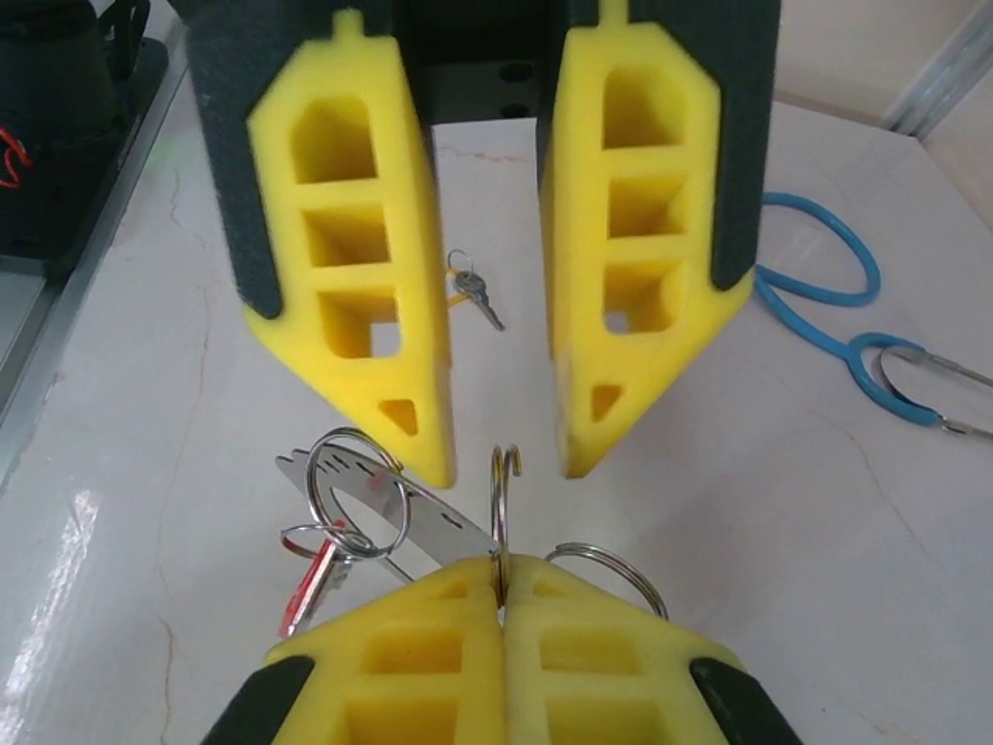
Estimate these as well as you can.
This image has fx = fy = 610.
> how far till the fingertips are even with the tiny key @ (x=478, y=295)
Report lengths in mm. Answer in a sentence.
The approach depth from the fingertips to the tiny key @ (x=478, y=295) is about 250 mm.
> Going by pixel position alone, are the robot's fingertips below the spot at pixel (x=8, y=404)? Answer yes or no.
Yes.
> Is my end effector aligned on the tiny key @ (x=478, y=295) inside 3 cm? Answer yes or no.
No.
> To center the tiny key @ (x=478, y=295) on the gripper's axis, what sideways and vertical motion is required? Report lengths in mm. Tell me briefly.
Go 12 mm left and 41 mm down.
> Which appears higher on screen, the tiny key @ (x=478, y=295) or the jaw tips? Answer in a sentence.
In the picture, the tiny key @ (x=478, y=295) appears higher than the jaw tips.
